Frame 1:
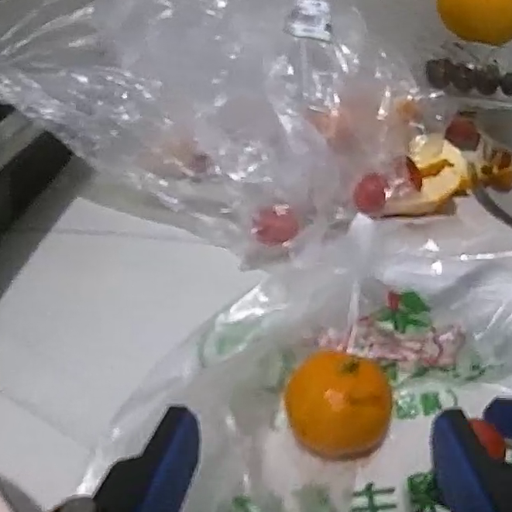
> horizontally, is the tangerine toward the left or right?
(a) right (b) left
a
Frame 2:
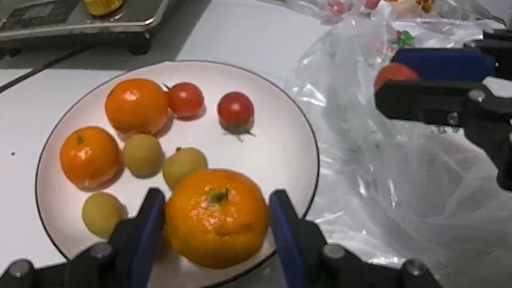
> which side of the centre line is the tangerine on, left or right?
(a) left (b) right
a
